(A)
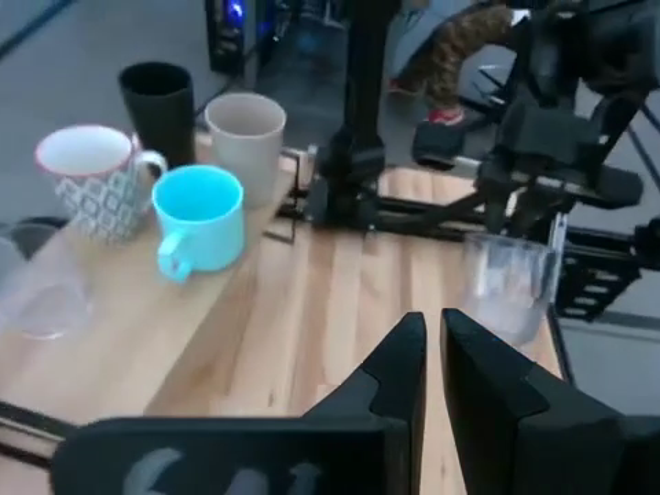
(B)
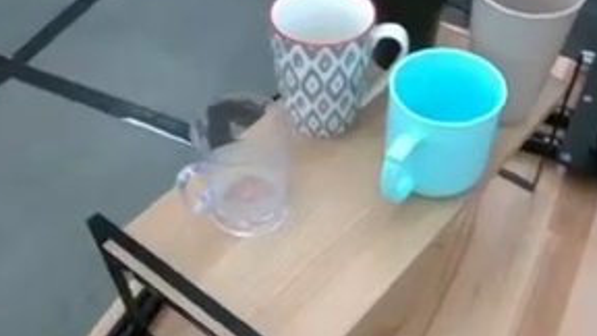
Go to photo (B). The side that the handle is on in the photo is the right.
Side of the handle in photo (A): left.
